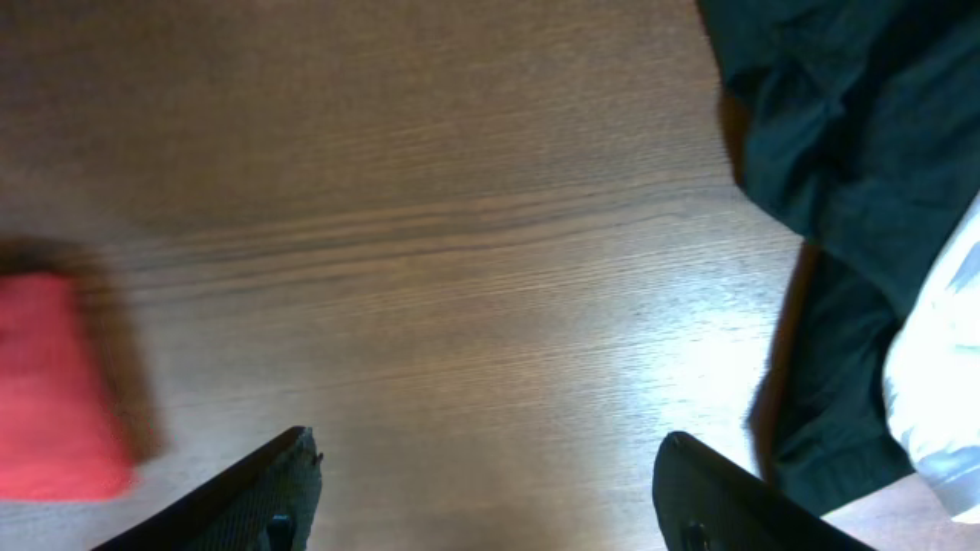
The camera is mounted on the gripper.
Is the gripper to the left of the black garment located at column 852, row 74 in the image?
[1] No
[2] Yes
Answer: [2] Yes
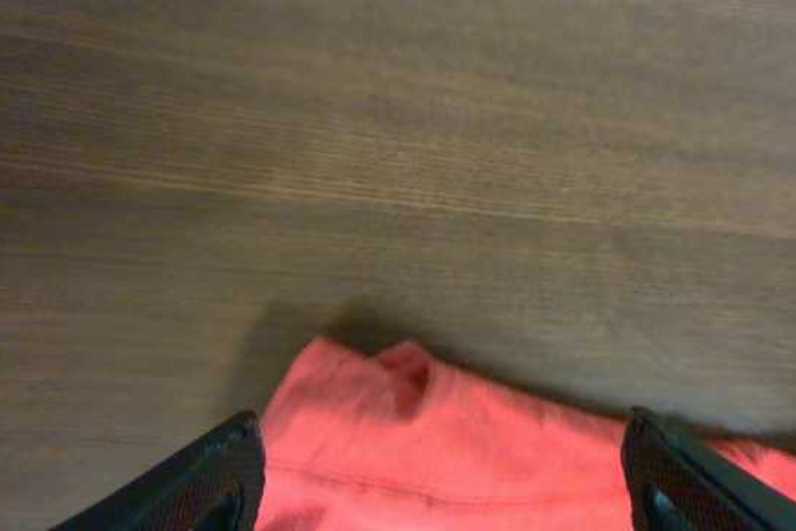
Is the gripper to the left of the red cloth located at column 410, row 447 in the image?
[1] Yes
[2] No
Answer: [2] No
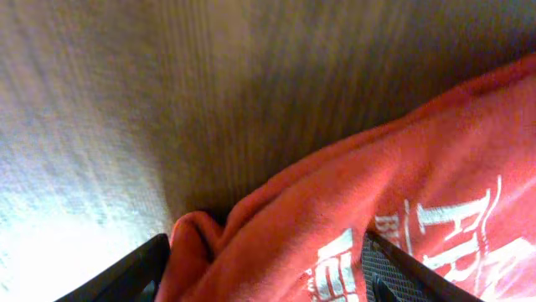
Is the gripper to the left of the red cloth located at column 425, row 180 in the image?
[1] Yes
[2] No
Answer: [1] Yes
